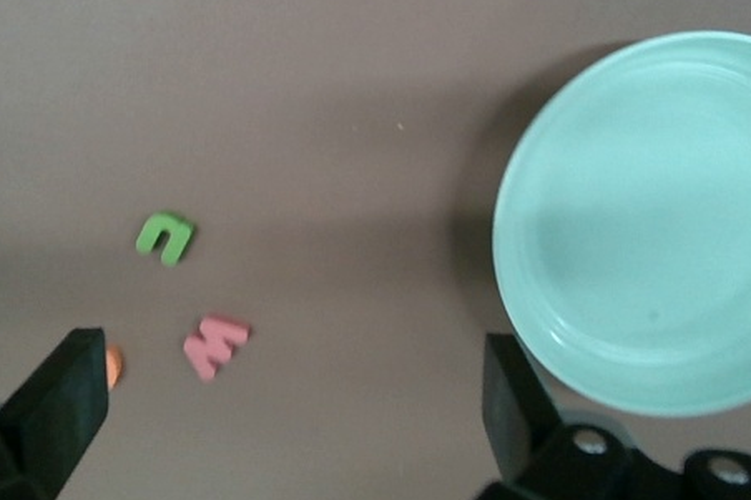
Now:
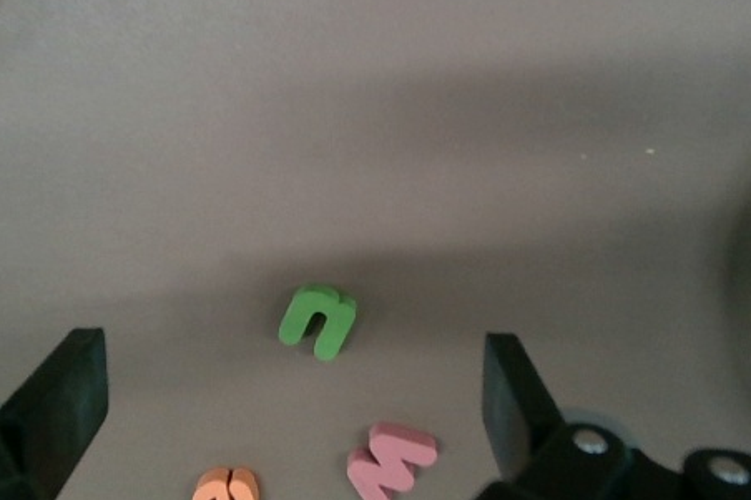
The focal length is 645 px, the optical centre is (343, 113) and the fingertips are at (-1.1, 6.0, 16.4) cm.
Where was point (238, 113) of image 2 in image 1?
[113, 89]
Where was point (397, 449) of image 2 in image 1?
[219, 332]
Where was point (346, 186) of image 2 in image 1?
[188, 142]
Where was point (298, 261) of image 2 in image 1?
[152, 193]
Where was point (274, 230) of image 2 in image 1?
[137, 171]
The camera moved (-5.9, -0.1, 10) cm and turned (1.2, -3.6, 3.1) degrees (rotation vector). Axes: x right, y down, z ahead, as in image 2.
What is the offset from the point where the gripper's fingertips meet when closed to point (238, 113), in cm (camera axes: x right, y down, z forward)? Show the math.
Match in image 1: (113, 89)
Lens distortion: small
Without the rotation = (113, 89) rotated by (-1.2, 3.6, -3.1) degrees = (157, 114)
Shift in x = 157 - 238 = -81 px
Pixels from centre = 157 - 343 = -186 px
Depth = (focal length × move right - pixels from centre × move ahead) / shift = (645 × (-5.9) - (-186) × 10) / (-81) = (-3805.5 - (-1860)) / (-81) = -1945.5 / (-81) = 24.0 cm
Right of the camera = (x - centre x) × depth / focal length = (238 - 343) × 24.0 / 645 = -3.9 cm
Down from the camera = (y - centre y) × depth / focal length = (113 - 113) × 24.0 / 645 = 0.0 cm
Offset = (right, down, depth) - fingertips = (-3.9, 0.0, 24.0) - (-1.1, 6.0, 16.4) = (-2.8, -6.0, 7.6) cm
If I closed now, would that point be between the fingertips? no
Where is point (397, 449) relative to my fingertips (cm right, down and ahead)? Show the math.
Match in image 1: (219, 332)
Lens distortion: small
Without the rotation = (219, 332) rotated by (-1.2, 3.6, -3.1) degrees = (272, 350)
Shift in x = 272 - 397 = -125 px
Pixels from centre = 272 - 343 = -71 px
Depth = (focal length × move right - pixels from centre × move ahead) / shift = (645 × (-5.9) - (-71) × 10) / (-125) = (-3805.5 - (-710)) / (-125) = -3095.5 / (-125) = 24.8 cm
Right of the camera = (x - centre x) × depth / focal length = (397 - 343) × 24.8 / 645 = 2.1 cm
Down from the camera = (y - centre y) × depth / focal length = (449 - 113) × 24.8 / 645 = 12.9 cm
Offset = (right, down, depth) - fingertips = (2.1, 12.9, 24.8) - (-1.1, 6.0, 16.4) = (3.2, 6.9, 8.4) cm
If I closed now, would that point be between the fingertips? no
